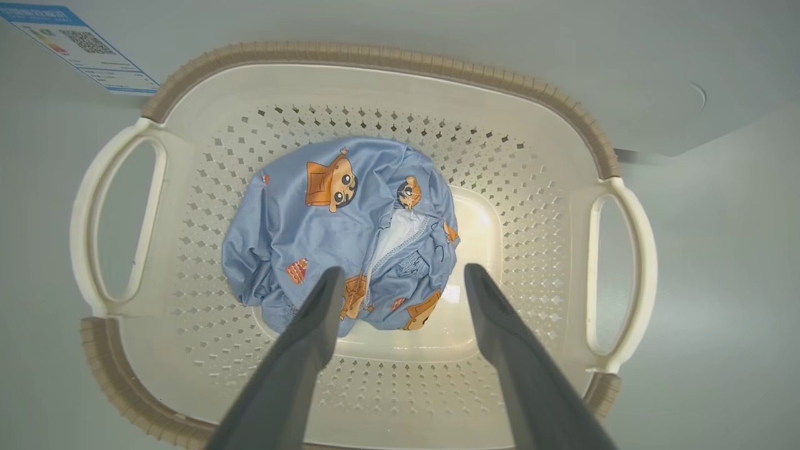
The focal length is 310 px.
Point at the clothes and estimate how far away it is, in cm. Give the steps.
Location: (330, 225)
Opposite edges: (221, 249), (457, 225)
Size in the image = sqrt((457 - 221)^2 + (249 - 225)^2) = 237 px
Actual size: about 20.6 cm
Depth = focal length * actual size / size in the image = 310 * 20.6 / 237 = 26.9 cm
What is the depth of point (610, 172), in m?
0.18
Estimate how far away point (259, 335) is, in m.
0.26
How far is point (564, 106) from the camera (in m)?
0.18
